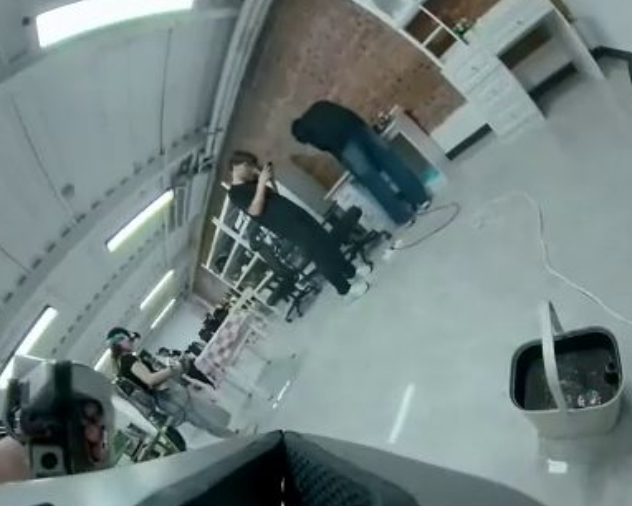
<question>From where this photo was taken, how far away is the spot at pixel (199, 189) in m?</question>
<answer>4.57</answer>
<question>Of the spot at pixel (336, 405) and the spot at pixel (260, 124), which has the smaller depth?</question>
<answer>spot at pixel (336, 405)</answer>
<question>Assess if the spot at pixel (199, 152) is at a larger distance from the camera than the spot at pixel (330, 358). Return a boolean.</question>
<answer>True</answer>
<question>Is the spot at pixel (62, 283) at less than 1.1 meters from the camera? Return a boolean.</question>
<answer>False</answer>
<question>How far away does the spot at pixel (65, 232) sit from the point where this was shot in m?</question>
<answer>2.18</answer>
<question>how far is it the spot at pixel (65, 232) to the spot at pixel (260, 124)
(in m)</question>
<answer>2.94</answer>
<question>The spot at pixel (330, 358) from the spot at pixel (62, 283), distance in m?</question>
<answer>3.80</answer>
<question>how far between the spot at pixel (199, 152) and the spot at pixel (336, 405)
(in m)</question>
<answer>4.14</answer>
